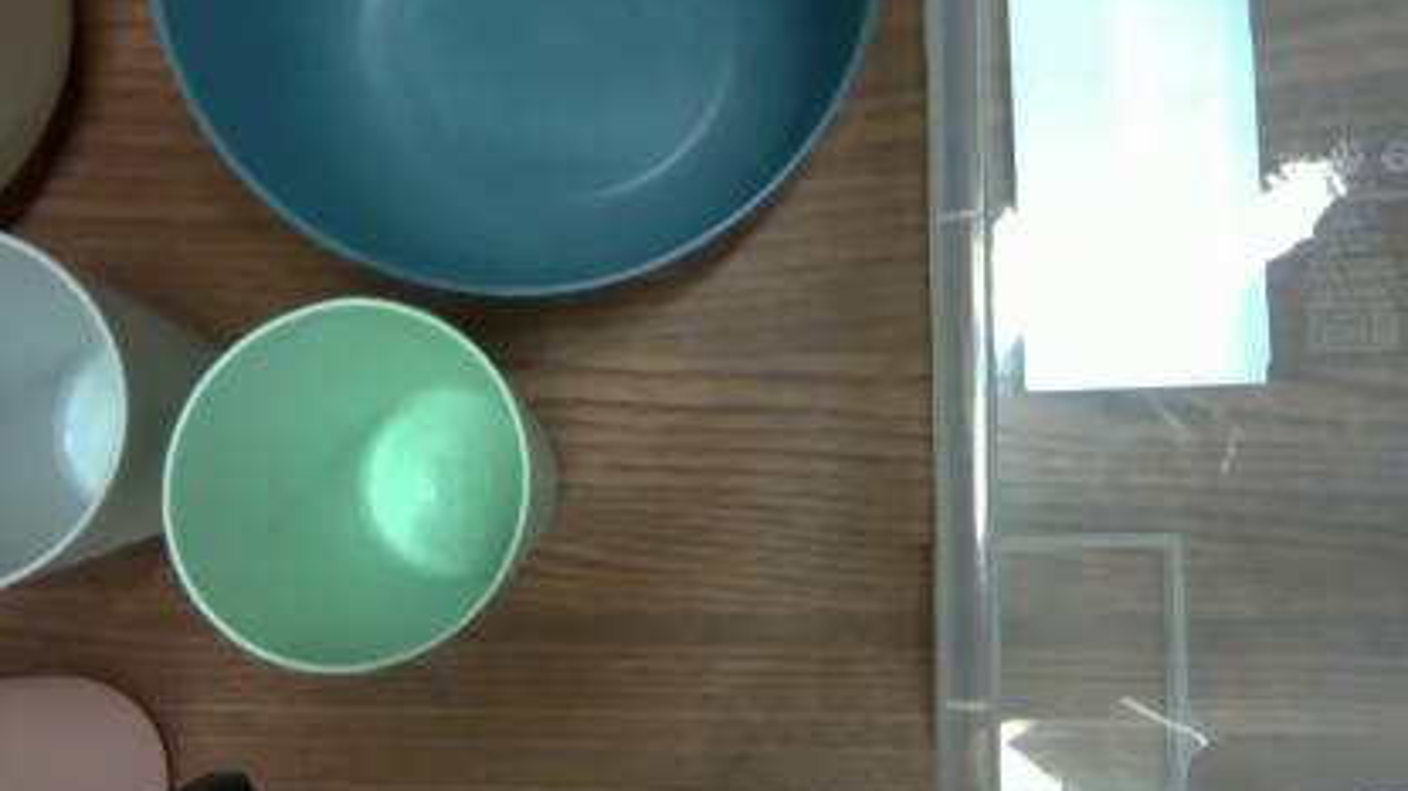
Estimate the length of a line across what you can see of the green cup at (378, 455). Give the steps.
Real span ~ 8.9 cm
Opposite edges: (213, 621), (480, 354)
Span in pixels = sqrt((480 - 213)**2 + (621 - 354)**2) = 378 px
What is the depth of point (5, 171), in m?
0.286
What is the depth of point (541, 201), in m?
0.312
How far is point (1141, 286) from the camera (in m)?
0.315
